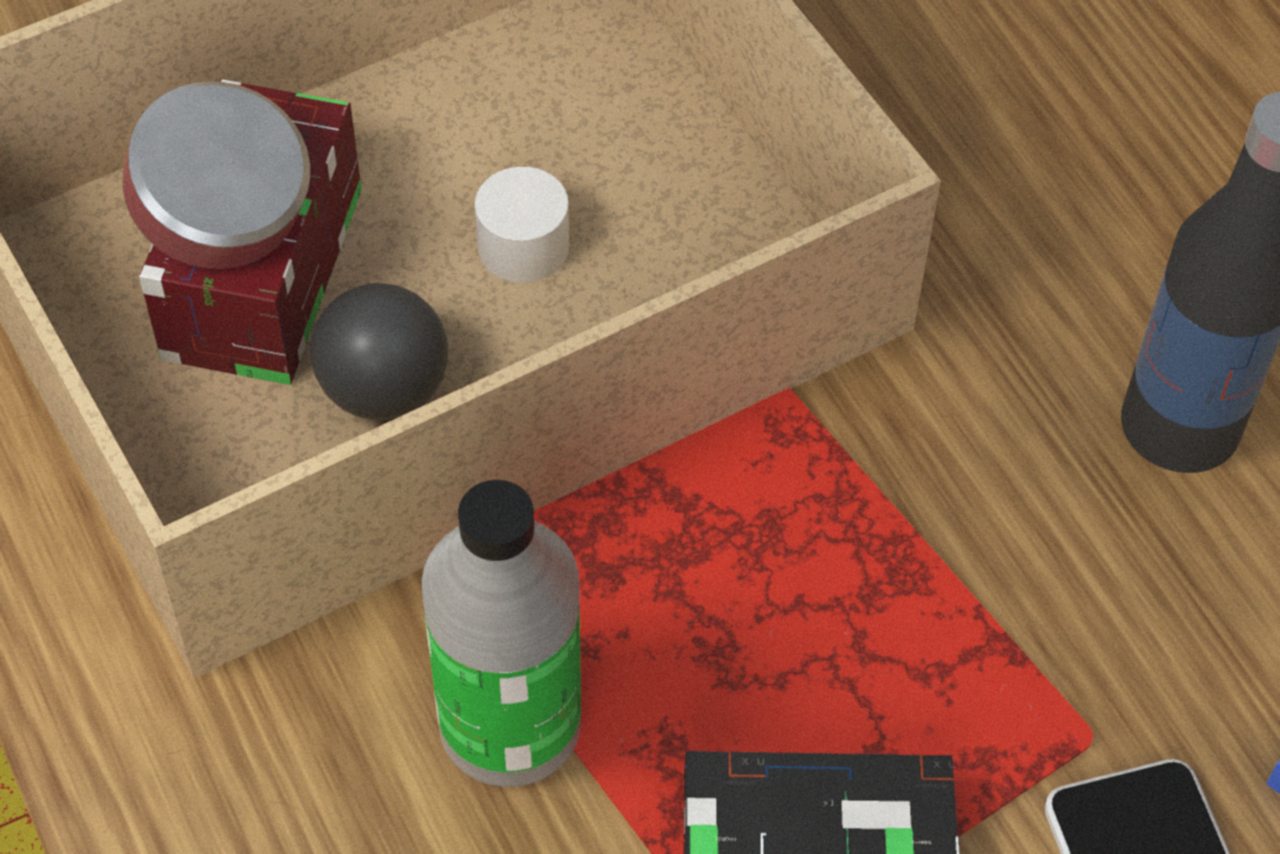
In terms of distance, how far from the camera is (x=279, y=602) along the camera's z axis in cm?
113.1

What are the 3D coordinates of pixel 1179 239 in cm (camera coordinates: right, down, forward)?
(24.3, -8.4, 111.2)

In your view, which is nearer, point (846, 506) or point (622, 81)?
point (846, 506)

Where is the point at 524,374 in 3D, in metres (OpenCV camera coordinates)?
(-0.051, -0.023, 1.093)

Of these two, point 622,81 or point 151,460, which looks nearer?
point 151,460

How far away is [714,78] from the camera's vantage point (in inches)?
52.35

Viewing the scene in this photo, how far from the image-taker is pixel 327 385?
1184 millimetres

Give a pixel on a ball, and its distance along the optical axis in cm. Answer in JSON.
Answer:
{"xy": [379, 351], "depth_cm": 116.8}

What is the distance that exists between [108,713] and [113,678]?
18 mm

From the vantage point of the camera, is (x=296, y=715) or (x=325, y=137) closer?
(x=296, y=715)

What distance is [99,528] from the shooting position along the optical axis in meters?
1.19

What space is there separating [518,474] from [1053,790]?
0.28m

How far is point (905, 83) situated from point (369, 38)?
0.957ft

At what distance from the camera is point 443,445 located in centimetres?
110.2

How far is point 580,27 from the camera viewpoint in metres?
1.36

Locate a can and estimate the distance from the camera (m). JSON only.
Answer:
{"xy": [215, 175], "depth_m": 1.153}

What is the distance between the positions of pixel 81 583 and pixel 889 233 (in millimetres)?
417

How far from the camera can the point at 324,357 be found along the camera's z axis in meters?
1.18

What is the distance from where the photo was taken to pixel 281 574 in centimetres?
111.3
